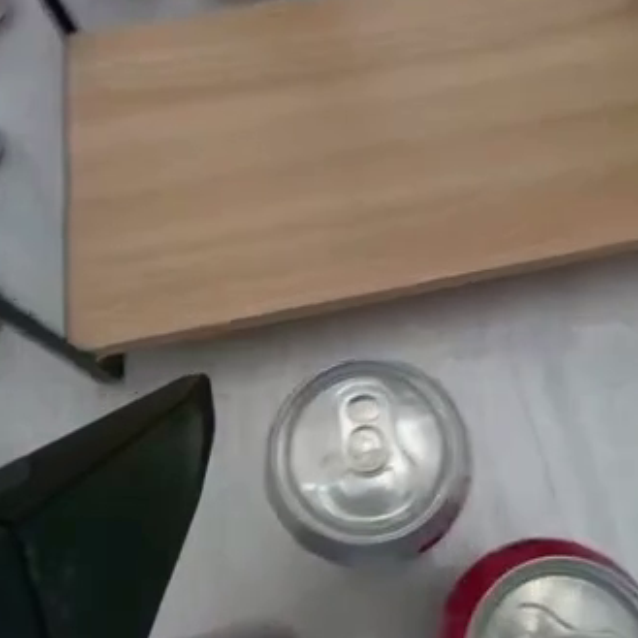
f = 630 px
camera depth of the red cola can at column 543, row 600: 0.17 metres
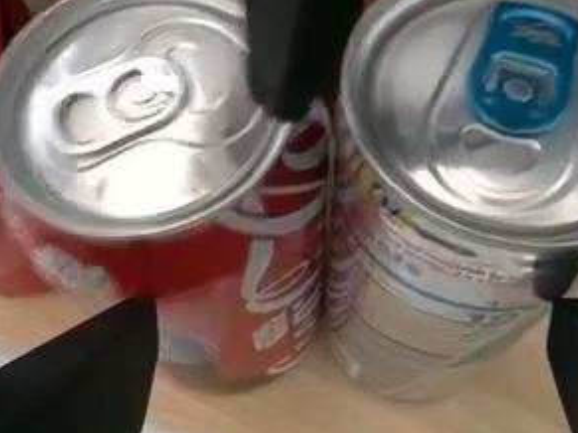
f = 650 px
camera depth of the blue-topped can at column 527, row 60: 0.10 metres
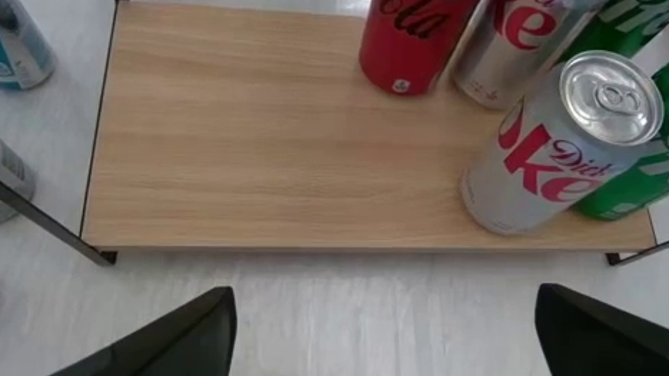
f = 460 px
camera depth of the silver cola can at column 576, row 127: 0.22 metres
